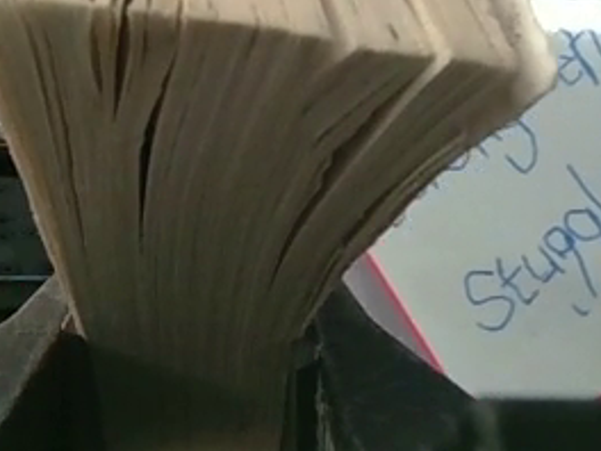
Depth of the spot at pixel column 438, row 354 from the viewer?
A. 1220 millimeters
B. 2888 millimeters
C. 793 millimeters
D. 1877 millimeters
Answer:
C
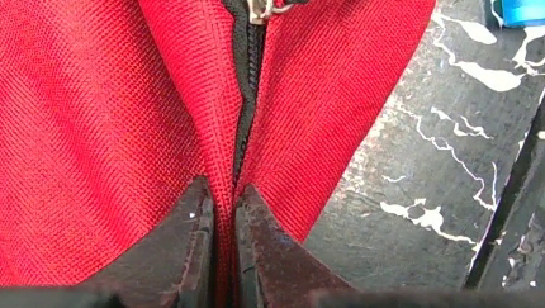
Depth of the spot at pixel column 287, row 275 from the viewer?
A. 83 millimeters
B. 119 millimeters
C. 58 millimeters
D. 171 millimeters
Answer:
A
